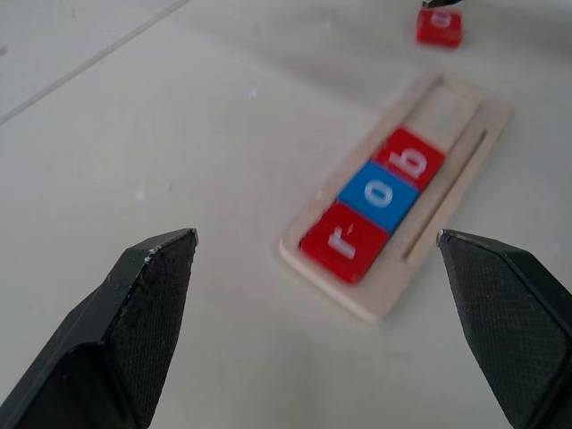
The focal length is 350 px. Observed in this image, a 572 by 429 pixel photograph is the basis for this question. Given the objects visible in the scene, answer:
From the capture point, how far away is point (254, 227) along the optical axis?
17.1cm

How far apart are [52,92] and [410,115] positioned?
0.22 m

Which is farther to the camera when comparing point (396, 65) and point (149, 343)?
point (396, 65)

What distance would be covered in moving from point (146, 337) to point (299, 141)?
0.498ft

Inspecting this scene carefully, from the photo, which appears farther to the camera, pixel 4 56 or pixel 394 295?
pixel 4 56

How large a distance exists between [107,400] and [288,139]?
16.3 cm

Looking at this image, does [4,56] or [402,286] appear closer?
[402,286]

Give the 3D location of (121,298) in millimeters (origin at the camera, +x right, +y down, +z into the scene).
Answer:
(-29, 15, 63)

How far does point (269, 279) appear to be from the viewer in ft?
0.52

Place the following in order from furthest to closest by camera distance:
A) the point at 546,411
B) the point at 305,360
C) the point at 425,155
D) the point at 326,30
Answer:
the point at 326,30 → the point at 425,155 → the point at 305,360 → the point at 546,411

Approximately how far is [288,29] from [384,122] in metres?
0.10

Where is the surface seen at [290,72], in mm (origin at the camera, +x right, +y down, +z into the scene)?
(2, -94, 228)

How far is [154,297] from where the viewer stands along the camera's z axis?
0.07m

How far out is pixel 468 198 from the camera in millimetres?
184

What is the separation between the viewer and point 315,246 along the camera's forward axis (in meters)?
0.16

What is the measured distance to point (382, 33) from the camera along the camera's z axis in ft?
0.84

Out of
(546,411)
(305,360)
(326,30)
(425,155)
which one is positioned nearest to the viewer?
(546,411)

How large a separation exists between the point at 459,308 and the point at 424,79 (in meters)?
0.19

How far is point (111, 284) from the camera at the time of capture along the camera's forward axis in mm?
66

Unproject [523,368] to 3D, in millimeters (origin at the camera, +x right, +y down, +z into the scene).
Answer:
(45, 29, 66)

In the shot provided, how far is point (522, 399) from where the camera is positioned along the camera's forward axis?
0.218ft

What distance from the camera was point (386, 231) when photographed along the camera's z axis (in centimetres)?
16.8
